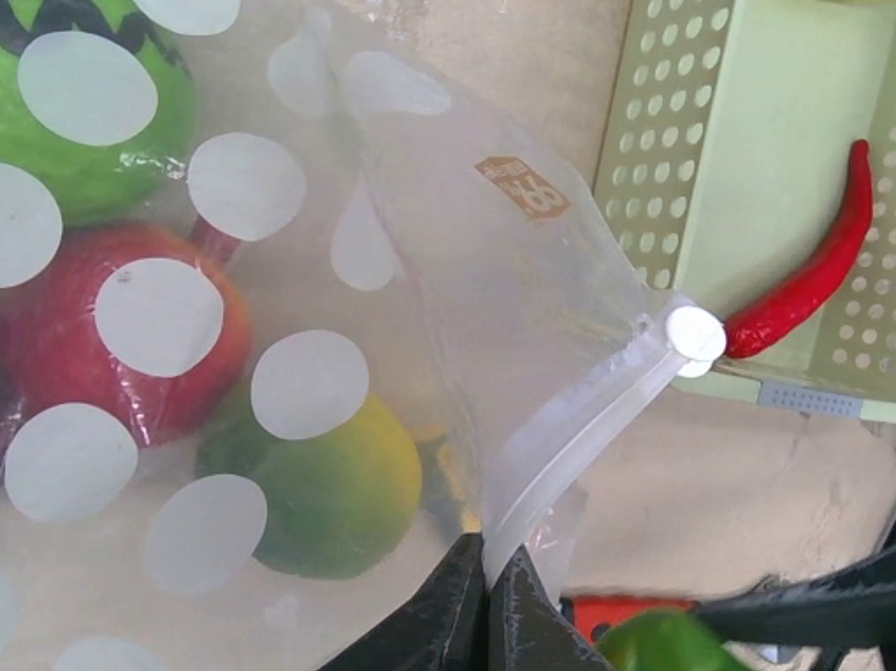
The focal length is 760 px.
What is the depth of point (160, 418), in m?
0.22
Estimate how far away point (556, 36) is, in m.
0.34
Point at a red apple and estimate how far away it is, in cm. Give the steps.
Position in the image: (58, 364)
Endpoints: (38, 411), (215, 261)
Span in the image = √((215 − 38)² + (411 − 261)²) = 232 px
True span ≈ 6.8 cm
Depth = focal length × true span / span in the image = 760 × 6.8 / 232 = 22.3 cm
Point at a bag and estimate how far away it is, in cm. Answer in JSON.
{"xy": [224, 332], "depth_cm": 23.6}
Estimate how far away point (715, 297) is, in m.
0.43
